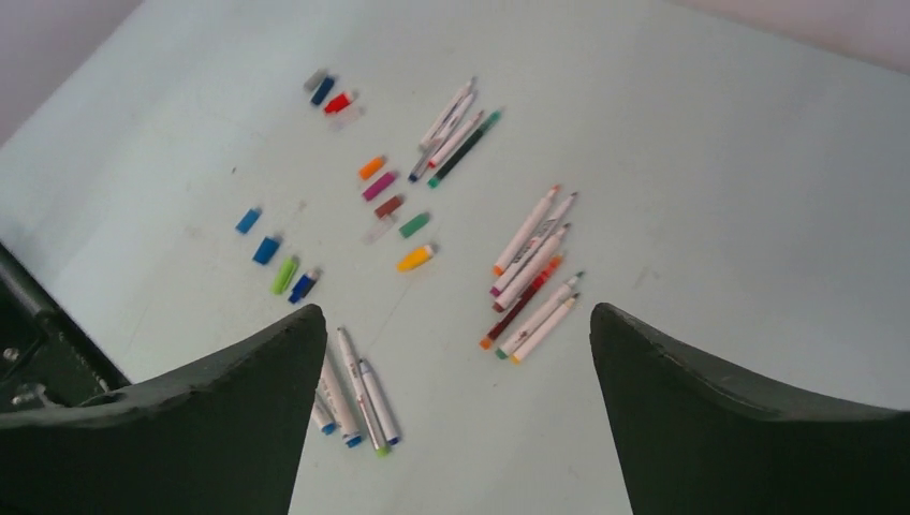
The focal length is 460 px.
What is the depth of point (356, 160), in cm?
54.0
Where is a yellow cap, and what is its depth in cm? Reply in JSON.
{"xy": [422, 254], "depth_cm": 47.3}
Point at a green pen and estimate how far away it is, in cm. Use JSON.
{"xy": [490, 120], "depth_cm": 51.9}
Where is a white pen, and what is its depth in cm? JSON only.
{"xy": [523, 333], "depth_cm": 42.4}
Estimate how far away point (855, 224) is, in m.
0.41
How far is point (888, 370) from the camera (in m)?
0.37
